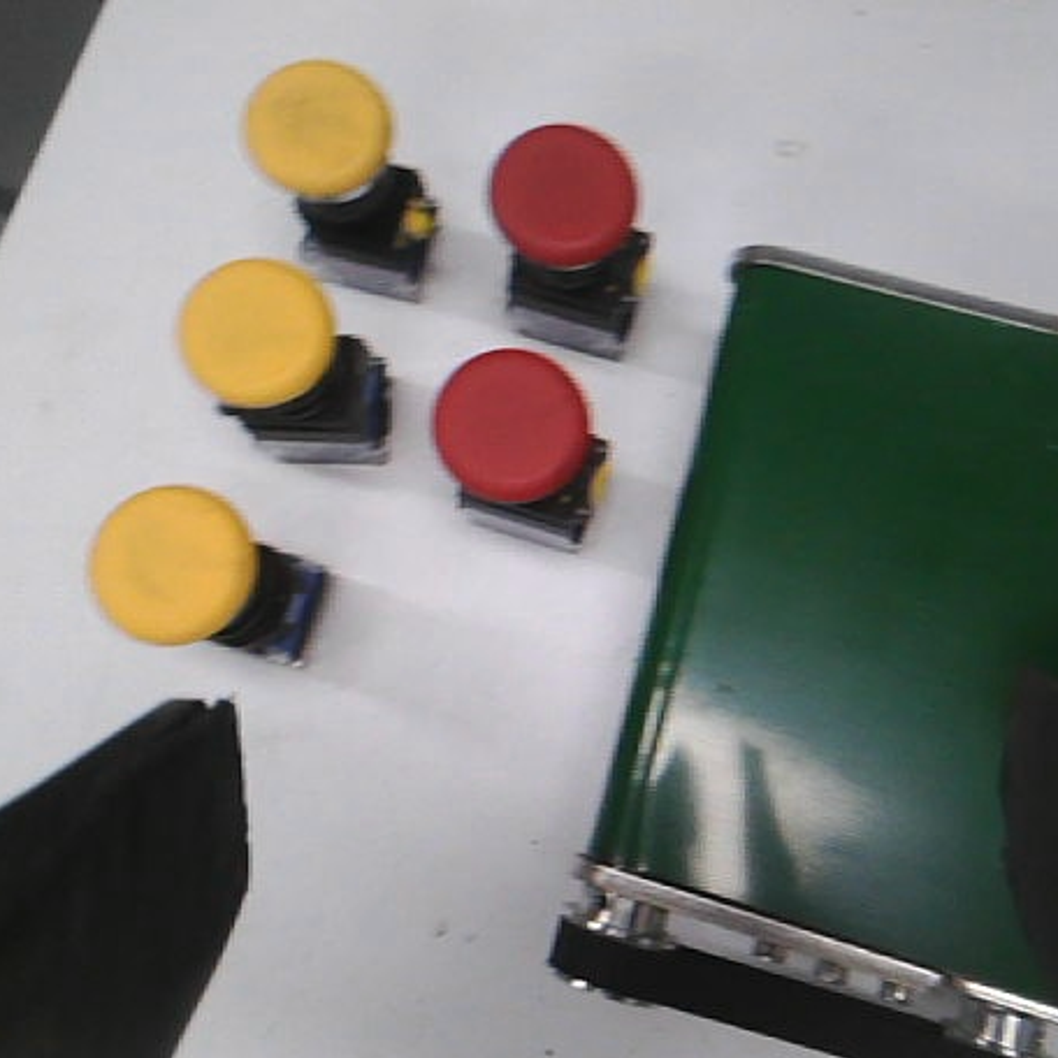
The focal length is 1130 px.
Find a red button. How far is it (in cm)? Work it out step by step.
Position in the image: (564, 196)
Endpoints: (490, 196), (636, 196)
Size in the image = 636 − 490 = 146 px
True size ≈ 3.6 cm
Depth = focal length × true size ÷ size in the image = 1130 × 3.6 ÷ 146 = 27.9 cm
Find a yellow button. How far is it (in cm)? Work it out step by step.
Position in the image: (172, 567)
Endpoints: (116, 622), (231, 507)
Size in the image = √((231 − 116)² + (622 − 507)²) = 163 px
True size ≈ 3.6 cm
Depth = focal length × true size ÷ size in the image = 1130 × 3.6 ÷ 163 = 25.0 cm
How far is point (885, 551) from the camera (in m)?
0.27
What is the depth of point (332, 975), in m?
0.31
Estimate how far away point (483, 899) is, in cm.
31.5
